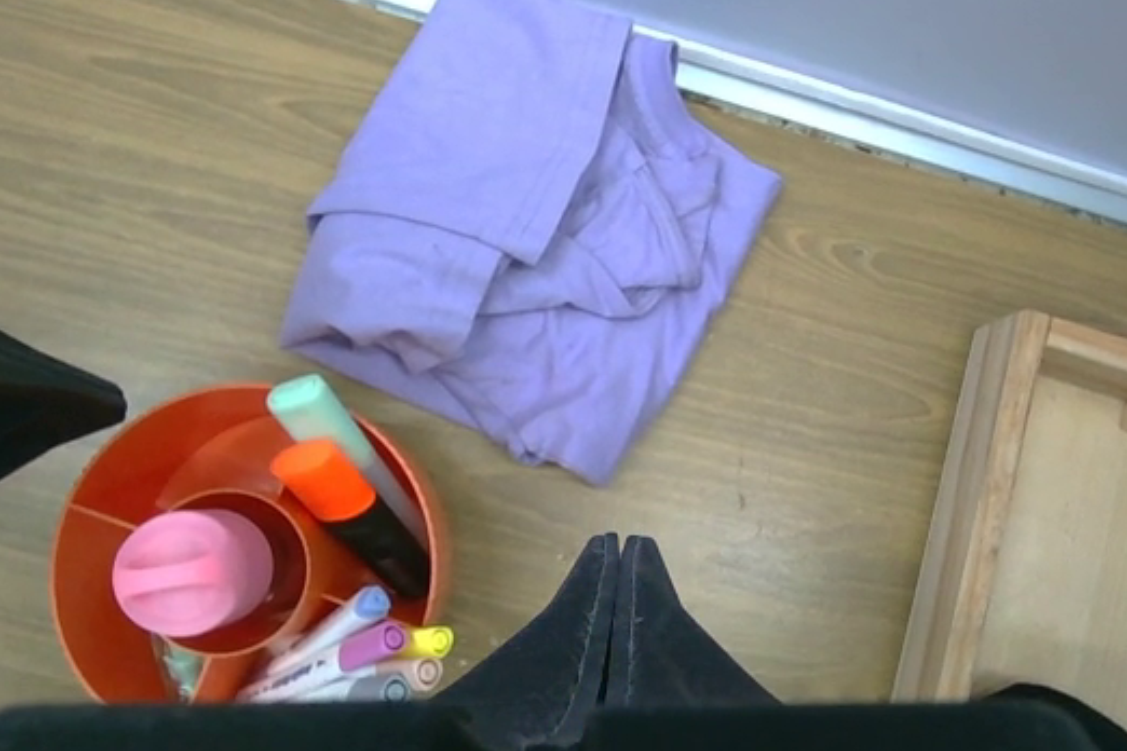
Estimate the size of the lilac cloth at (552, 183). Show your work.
True size ≈ 21.8 cm
Endpoints: (439, 411), (630, 30)
Size in the image = √((630 - 439)² + (411 - 30)²) = 426 px
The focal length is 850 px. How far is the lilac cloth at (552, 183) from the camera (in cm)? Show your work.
Depth = focal length · true size / size in the image = 850 · 21.8 / 426 = 43.5 cm
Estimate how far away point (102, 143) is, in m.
0.434
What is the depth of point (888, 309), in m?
0.477
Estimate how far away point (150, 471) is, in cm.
35.9
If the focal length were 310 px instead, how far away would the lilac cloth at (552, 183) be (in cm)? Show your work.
Depth = focal length · true size / size in the image = 310 · 21.8 / 426 = 15.9 cm
